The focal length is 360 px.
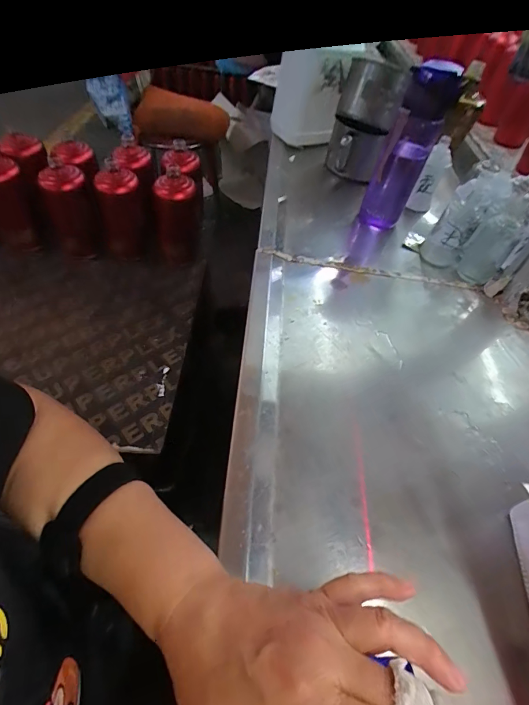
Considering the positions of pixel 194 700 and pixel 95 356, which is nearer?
pixel 194 700

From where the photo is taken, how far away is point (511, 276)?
52.9cm

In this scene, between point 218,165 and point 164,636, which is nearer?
point 164,636

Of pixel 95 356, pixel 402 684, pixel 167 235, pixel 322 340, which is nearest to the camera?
pixel 402 684

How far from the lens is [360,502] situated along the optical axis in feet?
1.061

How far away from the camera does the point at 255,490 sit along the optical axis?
0.317m

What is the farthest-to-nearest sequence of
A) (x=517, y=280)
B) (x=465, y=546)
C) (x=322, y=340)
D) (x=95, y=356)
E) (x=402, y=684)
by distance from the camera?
(x=95, y=356)
(x=517, y=280)
(x=322, y=340)
(x=465, y=546)
(x=402, y=684)

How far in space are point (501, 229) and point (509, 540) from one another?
1.393ft

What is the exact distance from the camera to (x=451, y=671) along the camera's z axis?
0.608ft

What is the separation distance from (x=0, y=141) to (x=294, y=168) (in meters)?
0.557

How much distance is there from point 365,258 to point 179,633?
1.964 feet

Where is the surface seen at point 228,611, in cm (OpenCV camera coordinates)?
(-2.0, 14.4, 19.9)

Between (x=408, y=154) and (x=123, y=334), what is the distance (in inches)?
21.55

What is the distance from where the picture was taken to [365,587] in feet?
0.717

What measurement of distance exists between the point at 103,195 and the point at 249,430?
0.544 metres

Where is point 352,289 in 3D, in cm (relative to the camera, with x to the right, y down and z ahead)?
(14.4, -10.4, 58.9)

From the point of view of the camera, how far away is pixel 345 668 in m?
0.176

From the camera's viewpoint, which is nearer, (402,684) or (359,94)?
(402,684)

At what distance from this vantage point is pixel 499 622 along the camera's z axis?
1.009 ft

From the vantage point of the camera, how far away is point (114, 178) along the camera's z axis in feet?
2.030

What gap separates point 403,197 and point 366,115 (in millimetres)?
195

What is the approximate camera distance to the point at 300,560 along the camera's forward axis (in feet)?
0.952

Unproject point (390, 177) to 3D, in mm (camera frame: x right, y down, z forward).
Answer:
(194, -269, 552)
